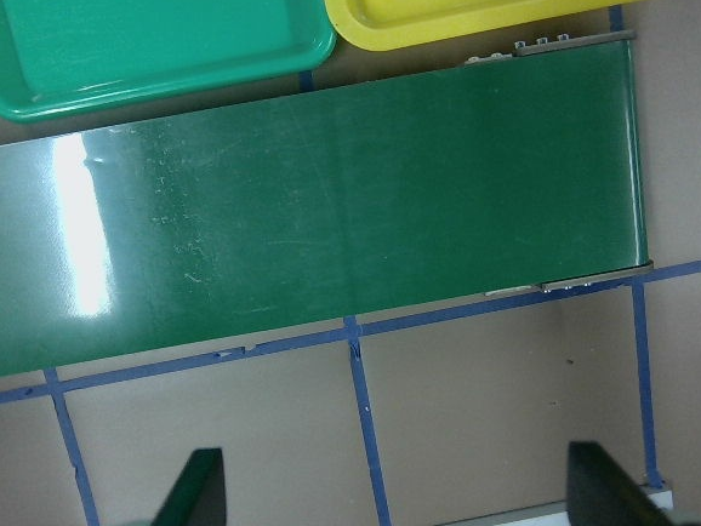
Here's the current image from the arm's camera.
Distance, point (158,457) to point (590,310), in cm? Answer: 38 centimetres
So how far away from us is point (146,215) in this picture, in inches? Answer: 14 inches
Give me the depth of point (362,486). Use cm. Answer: 48 centimetres
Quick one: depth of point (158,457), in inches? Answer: 19 inches
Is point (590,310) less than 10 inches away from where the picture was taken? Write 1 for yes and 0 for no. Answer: 0
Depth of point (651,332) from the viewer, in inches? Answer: 18 inches
